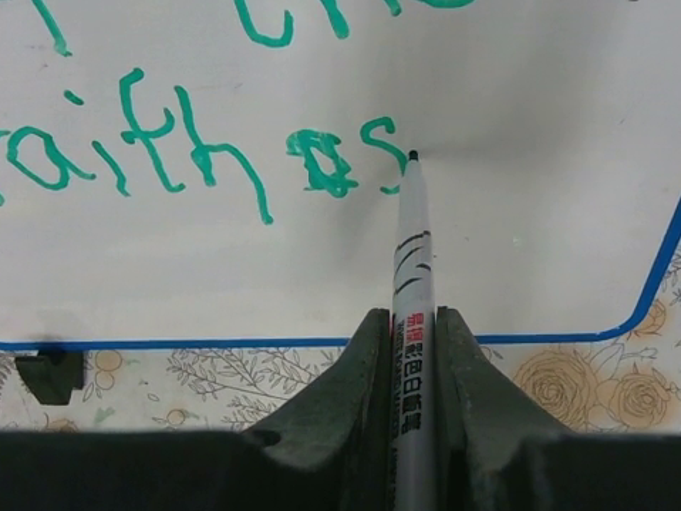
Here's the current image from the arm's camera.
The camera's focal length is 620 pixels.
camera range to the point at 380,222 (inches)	8.5
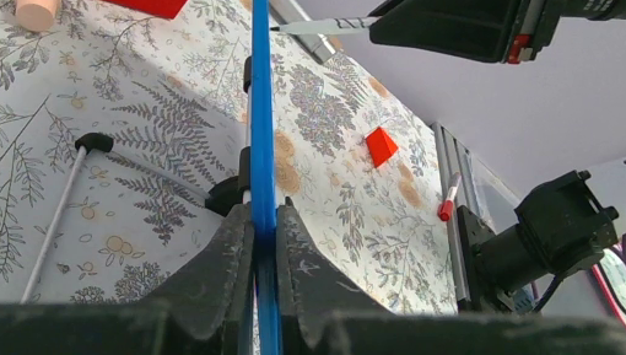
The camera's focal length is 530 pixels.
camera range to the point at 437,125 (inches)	34.4
